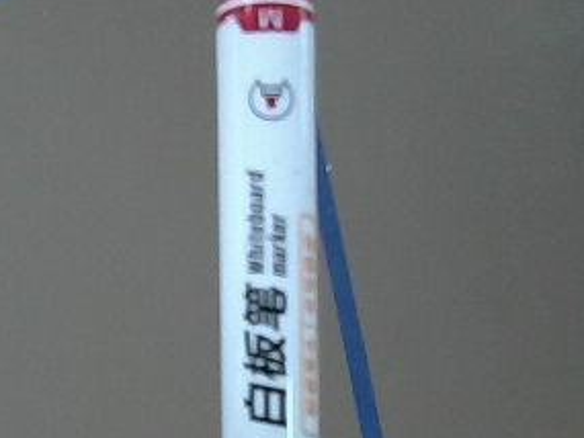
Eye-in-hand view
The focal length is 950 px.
the spot at x=13, y=254 depth from viewpoint - 18.0 inches
the spot at x=312, y=250 camera range - 6.0 inches
Euclidean distance the spot at x=13, y=254 to the spot at x=531, y=91 - 10.8 inches
the spot at x=390, y=353 z distance from camera - 18.2 inches
the spot at x=199, y=207 depth estimate - 18.6 inches
